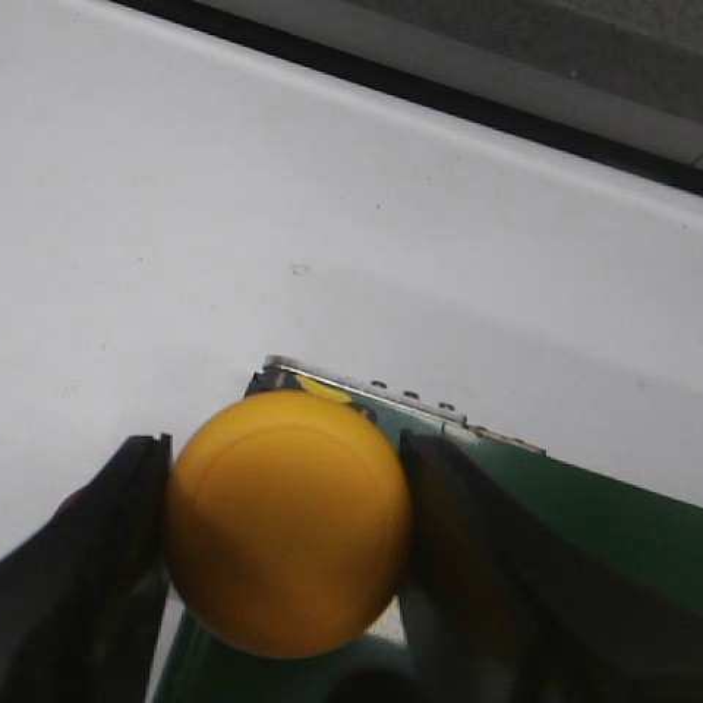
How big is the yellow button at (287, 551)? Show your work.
Physical size ≈ 3.9 cm
Edges: (287, 391), (287, 656)
Size in pixels = 656 - 391 = 265 px
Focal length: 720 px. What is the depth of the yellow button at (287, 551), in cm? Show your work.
Distance from the camera = focal length · physical size / size in pixels = 720 · 3.9 / 265 = 10.6 cm
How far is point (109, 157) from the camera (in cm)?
37.5
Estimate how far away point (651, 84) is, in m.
0.327
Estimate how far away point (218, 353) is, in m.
0.348
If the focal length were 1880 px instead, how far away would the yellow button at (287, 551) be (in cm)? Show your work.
Distance from the camera = focal length · physical size / size in pixels = 1880 · 3.9 / 265 = 27.7 cm
